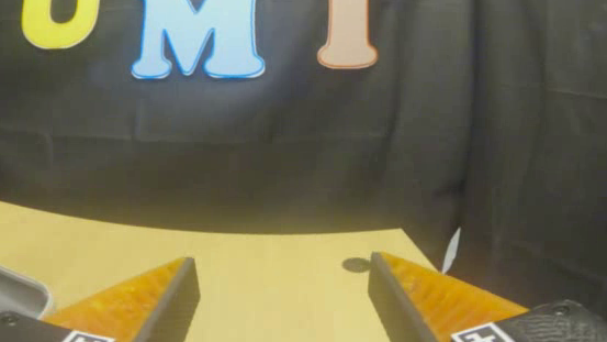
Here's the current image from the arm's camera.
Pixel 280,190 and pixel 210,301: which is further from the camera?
Pixel 280,190

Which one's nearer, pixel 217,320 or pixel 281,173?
Pixel 217,320

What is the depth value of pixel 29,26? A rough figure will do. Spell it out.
Sixty-nine centimetres

